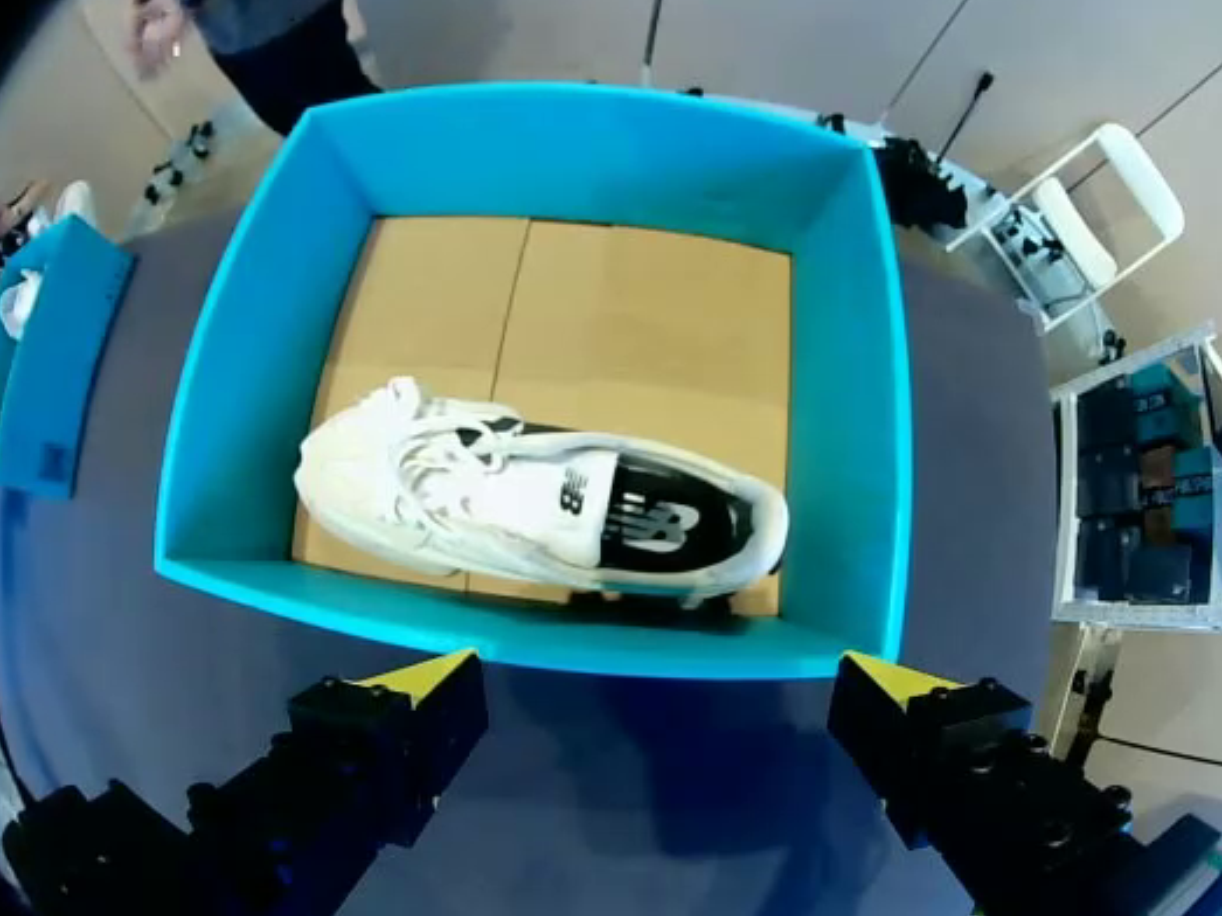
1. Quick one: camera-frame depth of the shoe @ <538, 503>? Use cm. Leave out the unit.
22
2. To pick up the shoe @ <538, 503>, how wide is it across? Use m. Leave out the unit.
0.07
